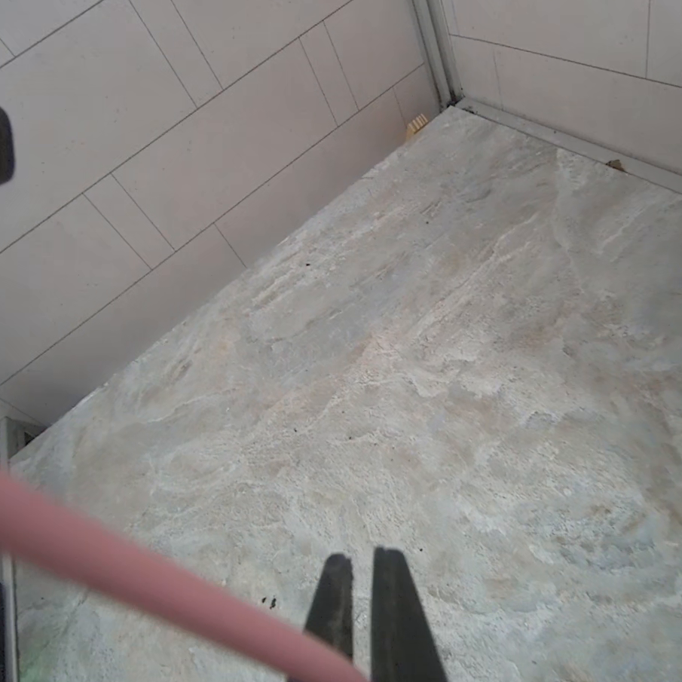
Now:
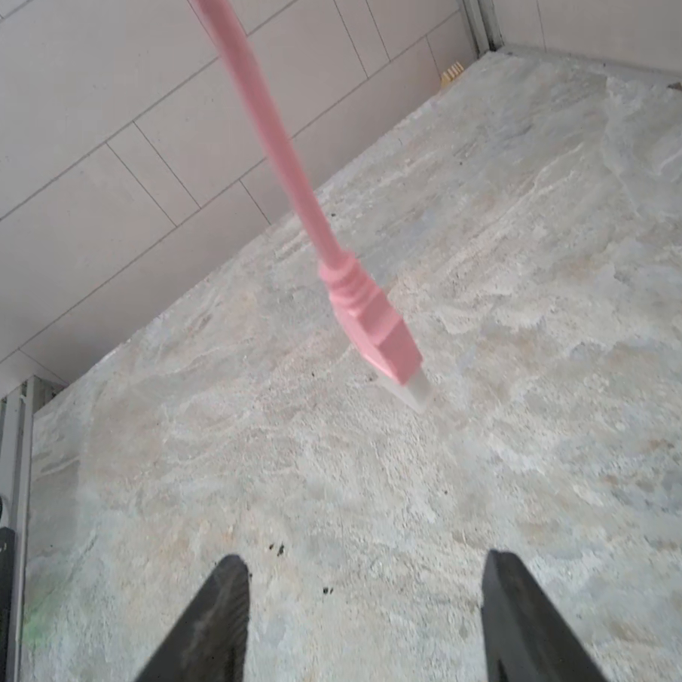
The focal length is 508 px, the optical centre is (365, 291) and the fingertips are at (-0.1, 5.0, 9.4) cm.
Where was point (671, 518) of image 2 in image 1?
[607, 576]
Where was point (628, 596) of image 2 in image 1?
[573, 644]
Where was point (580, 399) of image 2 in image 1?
[534, 465]
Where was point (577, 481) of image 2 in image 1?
[532, 541]
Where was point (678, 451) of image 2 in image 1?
[614, 516]
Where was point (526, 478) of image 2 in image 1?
[489, 538]
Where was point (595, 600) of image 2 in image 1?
[547, 648]
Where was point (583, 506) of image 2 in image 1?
[537, 564]
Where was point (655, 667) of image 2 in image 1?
out of view
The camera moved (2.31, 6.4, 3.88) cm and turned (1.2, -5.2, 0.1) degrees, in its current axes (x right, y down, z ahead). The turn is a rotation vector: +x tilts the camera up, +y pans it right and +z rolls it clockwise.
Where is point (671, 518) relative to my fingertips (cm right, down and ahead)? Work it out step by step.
Same point in image 1: (607, 576)
Lens distortion: small, but non-square pixels can throw off triangulation
Estimated depth: about 26.3 cm
Right of the camera: about 15.9 cm
Down from the camera: about 10.9 cm
From the fingertips = (right, down, depth) - fingertips = (15.9, 10.9, 26.3) - (-0.1, 5.0, 9.4) = (16.0, 5.9, 16.9) cm
Would the fingertips close on that exact spot? no
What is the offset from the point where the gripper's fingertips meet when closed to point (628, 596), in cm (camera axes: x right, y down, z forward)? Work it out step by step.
Same point in image 1: (573, 644)
Lens distortion: small, but non-square pixels can throw off triangulation
Estimated depth: about 25.0 cm
Right of the camera: about 13.0 cm
Down from the camera: about 14.0 cm
From the fingertips = (right, down, depth) - fingertips = (13.0, 14.0, 25.0) - (-0.1, 5.0, 9.4) = (13.1, 9.0, 15.6) cm
Would the fingertips close on that exact spot? no
